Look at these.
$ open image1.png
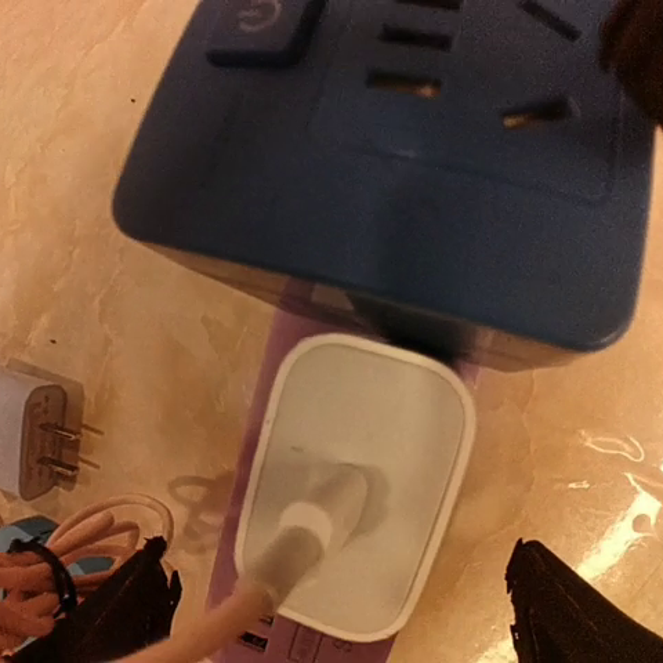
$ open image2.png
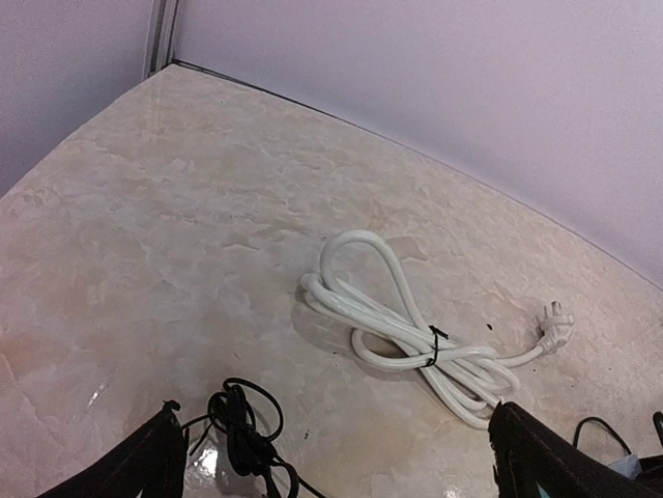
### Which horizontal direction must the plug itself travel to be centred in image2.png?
left

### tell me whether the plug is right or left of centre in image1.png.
left

